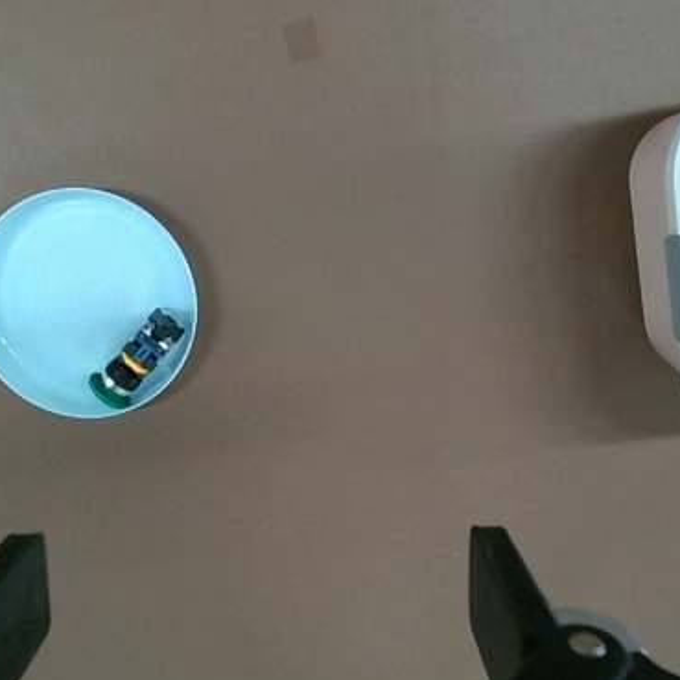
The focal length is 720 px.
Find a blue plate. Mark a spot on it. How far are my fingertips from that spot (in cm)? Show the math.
Where the fingertips would meet: pixel (263, 541), depth ≈ 16.4 cm
Blue plate: pixel (65, 284), depth ≈ 57.7 cm
Forward = object depth - fingertip depth = 57.7 - 16.4 = 41.3 cm
Right of the fingertips ≈ -18.6 cm
Down from the fingertips ≈ -5.2 cm
Straight-line distance = sqrt(forward^2 + right^2 + down^2) = sqrt(41.3^2 + (-18.6)^2 + (-5.2)^2) = 45.6 cm
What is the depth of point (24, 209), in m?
0.558
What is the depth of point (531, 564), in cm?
59.2
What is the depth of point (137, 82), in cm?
55.0
